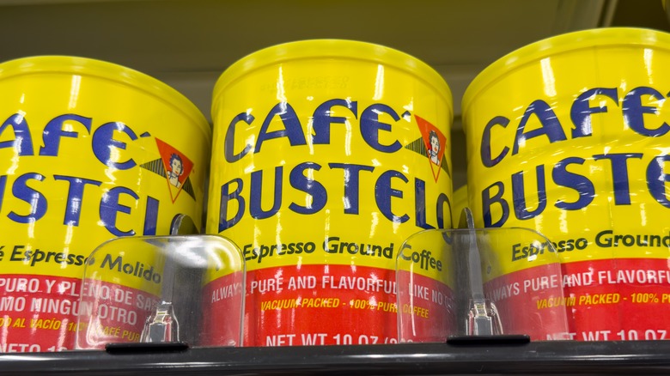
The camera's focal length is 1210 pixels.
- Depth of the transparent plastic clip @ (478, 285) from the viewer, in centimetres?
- About 48.6 cm
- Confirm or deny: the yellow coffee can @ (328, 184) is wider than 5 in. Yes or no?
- No
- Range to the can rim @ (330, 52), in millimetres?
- About 547 mm
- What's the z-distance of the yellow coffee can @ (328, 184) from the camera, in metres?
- About 0.516 m
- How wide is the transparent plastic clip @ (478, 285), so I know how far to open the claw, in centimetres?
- About 6.8 cm
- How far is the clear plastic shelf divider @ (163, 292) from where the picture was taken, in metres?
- About 0.492 m
